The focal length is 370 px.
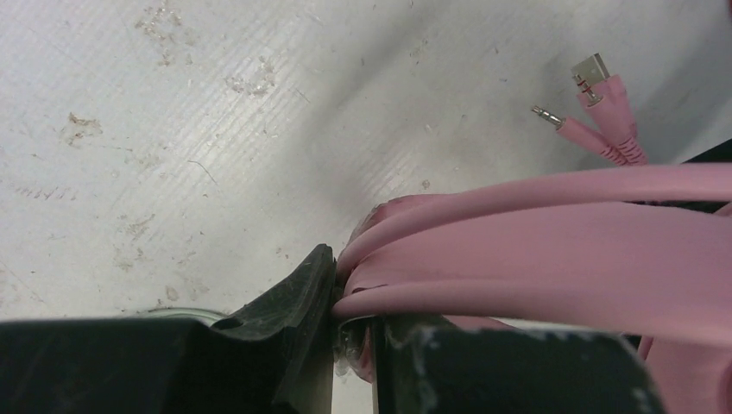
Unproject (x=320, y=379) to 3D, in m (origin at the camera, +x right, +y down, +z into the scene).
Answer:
(-0.010, 0.040, 0.088)

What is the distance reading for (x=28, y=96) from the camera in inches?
7.21

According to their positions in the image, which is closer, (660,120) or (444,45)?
(444,45)

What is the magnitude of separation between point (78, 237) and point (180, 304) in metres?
0.069

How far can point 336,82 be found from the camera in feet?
0.646

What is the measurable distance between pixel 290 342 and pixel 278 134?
161 mm

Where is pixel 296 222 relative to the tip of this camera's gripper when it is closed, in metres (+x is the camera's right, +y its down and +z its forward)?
(-0.035, -0.011, 0.073)

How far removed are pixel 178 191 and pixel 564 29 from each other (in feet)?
0.754

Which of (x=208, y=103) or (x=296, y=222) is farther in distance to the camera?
(x=296, y=222)

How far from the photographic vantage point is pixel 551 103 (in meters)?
0.213

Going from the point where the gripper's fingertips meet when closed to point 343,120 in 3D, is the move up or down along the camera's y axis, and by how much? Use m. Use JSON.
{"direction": "up", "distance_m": 0.067}

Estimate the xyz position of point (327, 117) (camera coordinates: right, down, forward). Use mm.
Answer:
(-20, -51, 203)

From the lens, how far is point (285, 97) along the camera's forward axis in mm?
197

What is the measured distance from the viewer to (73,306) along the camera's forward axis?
0.227m

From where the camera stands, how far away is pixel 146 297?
0.754 ft

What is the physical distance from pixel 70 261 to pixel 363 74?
201 millimetres

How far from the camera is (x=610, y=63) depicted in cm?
20.9

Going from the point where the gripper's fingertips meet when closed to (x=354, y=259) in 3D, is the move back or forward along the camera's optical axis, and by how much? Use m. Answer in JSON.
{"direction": "back", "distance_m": 0.042}

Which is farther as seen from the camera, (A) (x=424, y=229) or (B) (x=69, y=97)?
(B) (x=69, y=97)

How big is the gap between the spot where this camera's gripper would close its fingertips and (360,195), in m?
0.076

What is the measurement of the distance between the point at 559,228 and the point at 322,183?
14.8cm

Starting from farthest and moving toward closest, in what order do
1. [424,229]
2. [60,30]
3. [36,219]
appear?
1. [36,219]
2. [60,30]
3. [424,229]

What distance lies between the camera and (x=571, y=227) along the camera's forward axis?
0.086m

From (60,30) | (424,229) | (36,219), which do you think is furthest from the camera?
(36,219)

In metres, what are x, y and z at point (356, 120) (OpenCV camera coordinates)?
(-0.004, -0.050, 0.205)

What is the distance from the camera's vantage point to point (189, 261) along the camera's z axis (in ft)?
0.736

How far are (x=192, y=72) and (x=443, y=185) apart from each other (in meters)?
0.150
